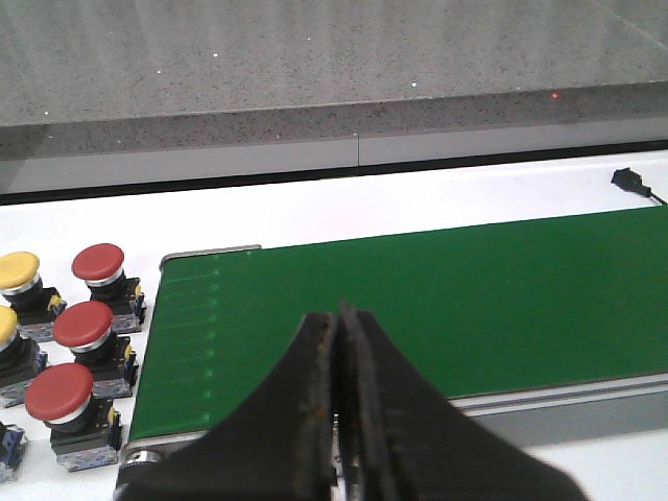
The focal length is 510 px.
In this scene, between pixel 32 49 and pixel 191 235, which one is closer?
pixel 191 235

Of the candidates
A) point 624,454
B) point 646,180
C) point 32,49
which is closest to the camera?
point 624,454

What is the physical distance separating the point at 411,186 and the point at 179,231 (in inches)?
10.21

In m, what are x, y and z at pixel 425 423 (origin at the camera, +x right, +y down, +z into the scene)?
(0.012, 0.026, 0.069)

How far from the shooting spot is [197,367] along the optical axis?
0.326 metres

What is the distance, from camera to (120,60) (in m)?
0.641

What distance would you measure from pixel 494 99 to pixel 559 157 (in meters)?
0.130

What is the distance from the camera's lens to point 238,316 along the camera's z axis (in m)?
0.357

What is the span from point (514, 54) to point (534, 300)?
14.50 inches

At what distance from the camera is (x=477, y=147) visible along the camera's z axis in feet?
1.962

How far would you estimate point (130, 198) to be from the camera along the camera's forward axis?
0.580m

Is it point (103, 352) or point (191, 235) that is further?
point (191, 235)

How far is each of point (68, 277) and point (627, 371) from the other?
1.531 ft

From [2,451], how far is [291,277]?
219 millimetres

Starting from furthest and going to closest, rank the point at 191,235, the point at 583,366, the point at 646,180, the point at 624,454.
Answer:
1. the point at 646,180
2. the point at 191,235
3. the point at 624,454
4. the point at 583,366

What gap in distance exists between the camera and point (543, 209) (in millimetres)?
543

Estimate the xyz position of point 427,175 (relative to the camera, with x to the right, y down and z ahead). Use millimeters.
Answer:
(108, -60, 597)

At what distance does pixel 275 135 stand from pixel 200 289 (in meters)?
0.233

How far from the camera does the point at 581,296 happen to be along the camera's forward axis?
0.359 meters

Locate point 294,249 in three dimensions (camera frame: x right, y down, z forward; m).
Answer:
(-0.032, 0.018, 0.406)

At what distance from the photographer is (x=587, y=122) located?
1.929 ft

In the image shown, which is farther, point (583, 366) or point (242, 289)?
point (242, 289)

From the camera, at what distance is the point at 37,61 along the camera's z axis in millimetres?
646
